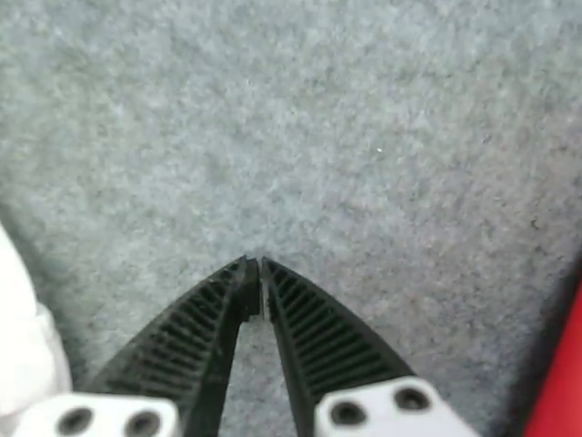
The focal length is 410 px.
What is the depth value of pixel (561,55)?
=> 4.7 in.
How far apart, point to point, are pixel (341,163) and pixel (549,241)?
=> 2.8 in.
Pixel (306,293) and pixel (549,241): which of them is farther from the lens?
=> Pixel (549,241).
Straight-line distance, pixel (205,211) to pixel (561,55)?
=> 4.5 in.
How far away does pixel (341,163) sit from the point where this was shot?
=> 4.7 in.
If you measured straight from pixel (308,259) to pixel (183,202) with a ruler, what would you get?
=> 1.6 in.
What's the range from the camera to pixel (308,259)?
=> 4.9 in.
